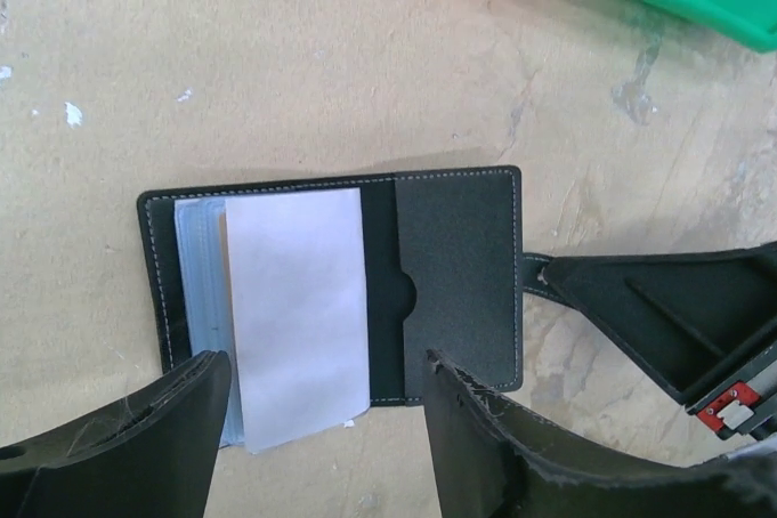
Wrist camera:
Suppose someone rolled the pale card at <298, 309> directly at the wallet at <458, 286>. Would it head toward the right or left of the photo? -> right
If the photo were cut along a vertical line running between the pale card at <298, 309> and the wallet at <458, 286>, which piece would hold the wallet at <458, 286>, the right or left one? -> right
